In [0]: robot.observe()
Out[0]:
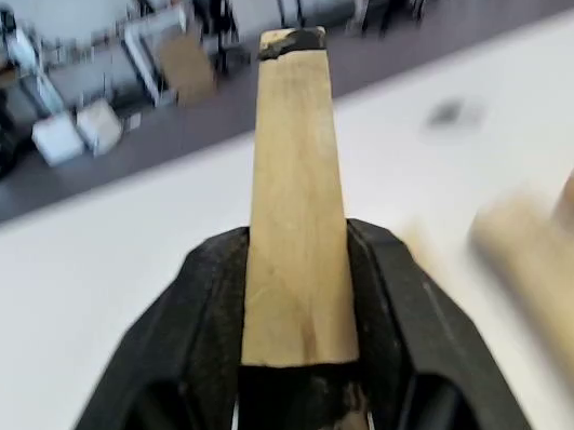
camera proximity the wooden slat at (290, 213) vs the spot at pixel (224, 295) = the spot at pixel (224, 295)
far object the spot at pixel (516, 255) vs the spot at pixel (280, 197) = the spot at pixel (516, 255)
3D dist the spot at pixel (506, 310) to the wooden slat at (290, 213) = 15.9 cm
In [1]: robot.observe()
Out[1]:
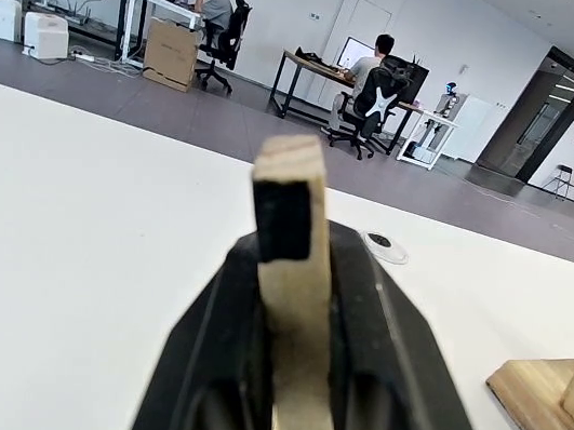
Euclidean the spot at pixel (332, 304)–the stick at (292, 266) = 1.1 cm
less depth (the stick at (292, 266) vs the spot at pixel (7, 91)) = the stick at (292, 266)
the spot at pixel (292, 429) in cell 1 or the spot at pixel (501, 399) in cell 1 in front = the spot at pixel (292, 429) in cell 1
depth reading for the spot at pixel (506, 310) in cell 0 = 18.4 cm
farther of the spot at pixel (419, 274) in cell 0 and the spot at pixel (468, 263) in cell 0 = the spot at pixel (468, 263) in cell 0
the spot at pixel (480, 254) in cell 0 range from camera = 21.1 cm
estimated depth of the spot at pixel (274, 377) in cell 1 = 6.9 cm
